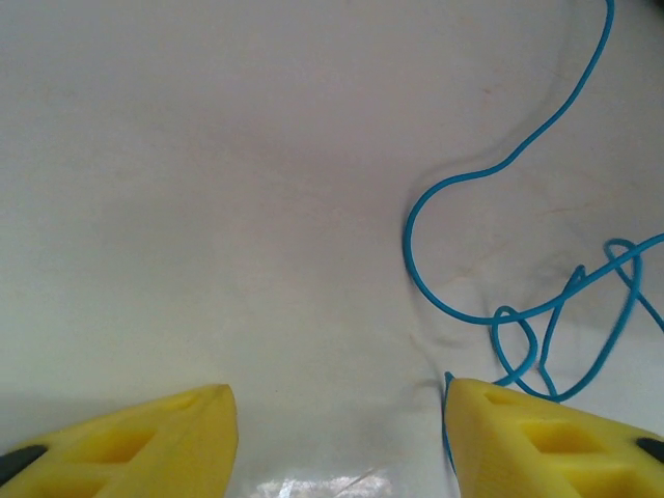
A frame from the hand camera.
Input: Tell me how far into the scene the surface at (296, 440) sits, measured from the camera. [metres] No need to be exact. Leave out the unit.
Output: 0.10
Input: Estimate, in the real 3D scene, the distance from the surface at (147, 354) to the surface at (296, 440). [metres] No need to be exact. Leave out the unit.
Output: 0.04
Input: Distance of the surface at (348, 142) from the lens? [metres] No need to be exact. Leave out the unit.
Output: 0.10
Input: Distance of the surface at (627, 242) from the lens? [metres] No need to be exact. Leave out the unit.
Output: 0.15
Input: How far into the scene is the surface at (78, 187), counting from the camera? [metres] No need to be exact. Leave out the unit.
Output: 0.08
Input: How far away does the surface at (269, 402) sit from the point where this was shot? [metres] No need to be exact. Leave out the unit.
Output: 0.10
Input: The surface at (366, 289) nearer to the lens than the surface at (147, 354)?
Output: no
